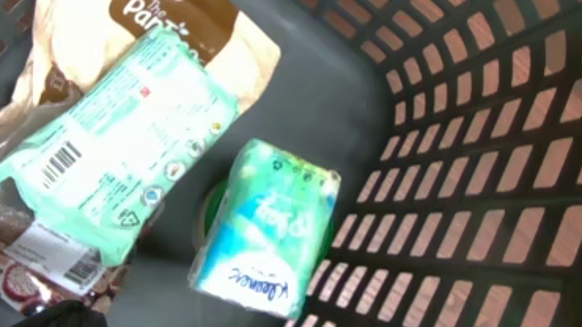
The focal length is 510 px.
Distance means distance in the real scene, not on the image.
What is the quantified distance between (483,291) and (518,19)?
0.156m

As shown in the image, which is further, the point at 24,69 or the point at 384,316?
the point at 24,69

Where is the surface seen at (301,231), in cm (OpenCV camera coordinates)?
(0.5, 3.3, 24.7)

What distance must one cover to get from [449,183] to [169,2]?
0.642 feet

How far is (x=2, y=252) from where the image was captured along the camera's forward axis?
0.280 m

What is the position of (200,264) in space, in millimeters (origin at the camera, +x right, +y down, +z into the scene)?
(-40, 45, 236)

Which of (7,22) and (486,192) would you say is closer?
(486,192)

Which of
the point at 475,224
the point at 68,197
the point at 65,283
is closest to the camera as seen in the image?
the point at 475,224

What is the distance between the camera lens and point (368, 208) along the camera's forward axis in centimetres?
33.6

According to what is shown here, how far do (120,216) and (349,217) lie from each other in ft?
0.488

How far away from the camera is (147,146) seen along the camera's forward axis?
0.293m

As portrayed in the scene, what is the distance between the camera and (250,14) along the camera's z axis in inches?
14.82

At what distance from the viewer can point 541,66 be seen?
0.255m

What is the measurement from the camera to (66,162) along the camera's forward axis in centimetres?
26.9

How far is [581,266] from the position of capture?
165 millimetres

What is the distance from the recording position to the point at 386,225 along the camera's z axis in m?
0.305

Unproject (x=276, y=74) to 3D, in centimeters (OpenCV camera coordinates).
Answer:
(-1.0, -6.5, 37.6)

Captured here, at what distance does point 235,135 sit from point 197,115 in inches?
2.18

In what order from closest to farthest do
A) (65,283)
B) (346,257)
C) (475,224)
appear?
1. (475,224)
2. (65,283)
3. (346,257)

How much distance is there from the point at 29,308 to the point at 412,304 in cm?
20.5

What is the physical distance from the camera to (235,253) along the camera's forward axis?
236mm

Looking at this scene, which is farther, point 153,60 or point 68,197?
point 153,60

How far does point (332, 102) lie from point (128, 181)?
6.51 inches
